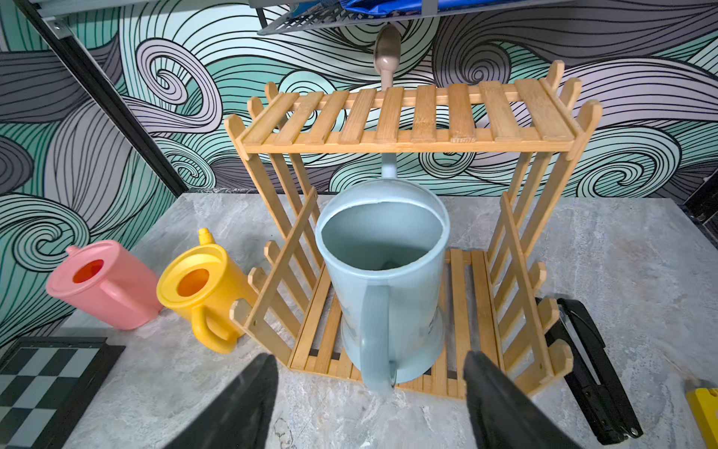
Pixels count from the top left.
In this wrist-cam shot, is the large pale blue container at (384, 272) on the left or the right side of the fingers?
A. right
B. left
A.

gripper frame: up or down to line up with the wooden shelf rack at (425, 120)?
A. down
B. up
B.

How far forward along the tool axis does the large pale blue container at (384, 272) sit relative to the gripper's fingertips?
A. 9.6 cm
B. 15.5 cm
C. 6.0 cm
A.

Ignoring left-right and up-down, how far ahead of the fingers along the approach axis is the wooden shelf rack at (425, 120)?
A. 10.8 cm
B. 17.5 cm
B.

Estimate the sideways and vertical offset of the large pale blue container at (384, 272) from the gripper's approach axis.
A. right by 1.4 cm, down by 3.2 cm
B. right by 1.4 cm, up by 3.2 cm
A.

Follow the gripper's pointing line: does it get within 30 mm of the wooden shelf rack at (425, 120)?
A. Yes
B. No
B.

